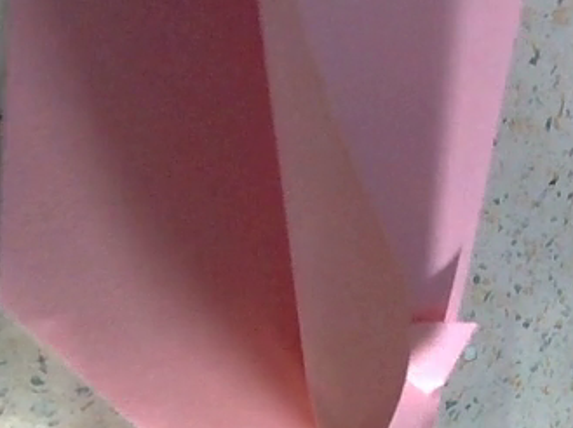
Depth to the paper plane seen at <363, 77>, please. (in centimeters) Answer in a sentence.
The distance between the lens and the paper plane seen at <363, 77> is 12.8 centimetres.
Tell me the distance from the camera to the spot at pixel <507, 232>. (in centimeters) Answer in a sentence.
The spot at pixel <507, 232> sits 15.9 centimetres from the camera.
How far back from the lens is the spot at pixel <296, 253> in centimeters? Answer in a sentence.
In camera coordinates, the spot at pixel <296, 253> has a depth of 13.0 centimetres.
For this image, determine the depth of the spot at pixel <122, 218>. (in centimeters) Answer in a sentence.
Looking through the camera, the spot at pixel <122, 218> is about 11.0 centimetres away.
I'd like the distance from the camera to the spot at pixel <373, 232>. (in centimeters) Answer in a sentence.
The z-distance from the camera to the spot at pixel <373, 232> is 14.0 centimetres.
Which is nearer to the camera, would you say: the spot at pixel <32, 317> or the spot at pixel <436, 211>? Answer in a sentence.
Of the spot at pixel <32, 317> and the spot at pixel <436, 211>, the camera is closer to the spot at pixel <32, 317>.
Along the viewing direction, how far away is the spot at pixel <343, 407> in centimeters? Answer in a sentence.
The range from the camera to the spot at pixel <343, 407> is 14.3 centimetres.
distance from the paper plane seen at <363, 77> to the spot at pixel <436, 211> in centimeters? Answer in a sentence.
The paper plane seen at <363, 77> and the spot at pixel <436, 211> sit about 3.7 centimetres from each other.
